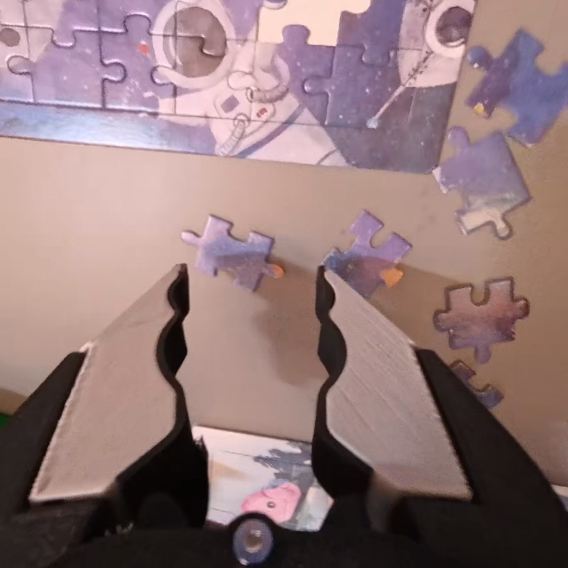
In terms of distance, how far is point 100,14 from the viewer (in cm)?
14.5

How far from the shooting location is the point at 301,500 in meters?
0.208

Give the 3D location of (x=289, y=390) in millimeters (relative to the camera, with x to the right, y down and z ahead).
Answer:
(2, 57, 189)

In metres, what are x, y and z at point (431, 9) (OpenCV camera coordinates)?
(0.051, -0.097, 0.141)

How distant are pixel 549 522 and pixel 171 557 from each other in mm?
59

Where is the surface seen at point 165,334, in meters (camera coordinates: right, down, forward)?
(-0.032, 0.014, 0.094)

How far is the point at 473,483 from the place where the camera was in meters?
0.064

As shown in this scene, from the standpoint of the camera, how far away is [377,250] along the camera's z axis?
0.166 metres

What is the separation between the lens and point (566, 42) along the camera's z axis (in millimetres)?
144

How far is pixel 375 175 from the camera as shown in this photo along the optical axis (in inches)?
6.21

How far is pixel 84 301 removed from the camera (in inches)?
7.09

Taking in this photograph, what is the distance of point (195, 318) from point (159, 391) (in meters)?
0.105

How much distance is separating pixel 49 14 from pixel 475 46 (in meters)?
0.164

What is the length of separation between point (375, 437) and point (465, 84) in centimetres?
13.9

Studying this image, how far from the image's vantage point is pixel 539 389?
0.181 metres

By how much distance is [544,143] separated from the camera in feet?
0.501
